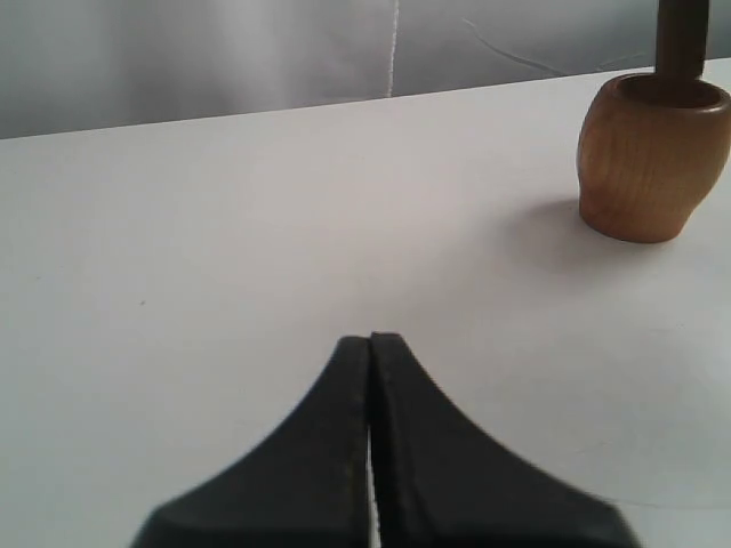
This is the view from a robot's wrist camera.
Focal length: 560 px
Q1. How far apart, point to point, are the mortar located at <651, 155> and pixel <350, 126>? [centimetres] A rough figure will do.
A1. about 32 cm

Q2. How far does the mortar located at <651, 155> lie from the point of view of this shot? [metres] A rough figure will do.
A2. about 0.35 m

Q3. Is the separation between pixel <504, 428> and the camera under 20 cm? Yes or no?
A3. no

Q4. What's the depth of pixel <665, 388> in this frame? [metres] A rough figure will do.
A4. about 0.30 m

